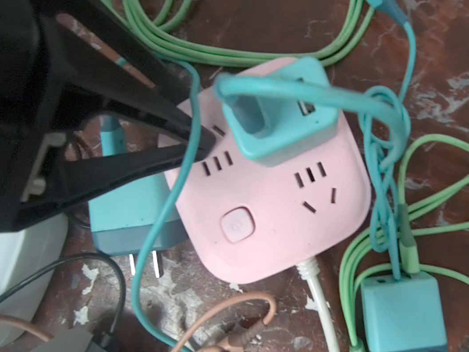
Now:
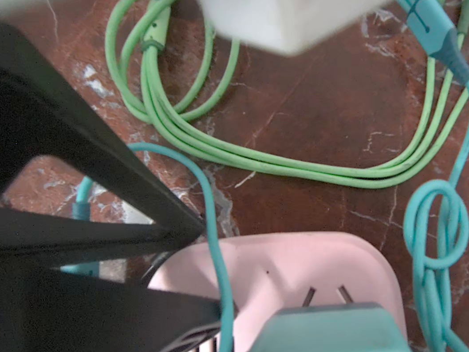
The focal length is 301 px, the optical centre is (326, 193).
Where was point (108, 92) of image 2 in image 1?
hidden
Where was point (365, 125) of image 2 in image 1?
[303, 16]
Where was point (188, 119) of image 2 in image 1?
[165, 29]
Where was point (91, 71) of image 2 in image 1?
hidden
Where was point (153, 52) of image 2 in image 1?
out of view
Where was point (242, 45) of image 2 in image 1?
out of view
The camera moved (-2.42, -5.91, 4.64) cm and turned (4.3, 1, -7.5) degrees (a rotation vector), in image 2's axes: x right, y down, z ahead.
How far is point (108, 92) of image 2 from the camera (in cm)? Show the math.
Match in image 1: hidden, so can't triangulate
Depth by eye ~ 14.9 cm
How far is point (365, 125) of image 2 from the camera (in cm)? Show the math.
Match in image 1: (303, 16)
Lens distortion: small, but non-square pixels can throw off triangulation
Depth by eye ~ 15.0 cm
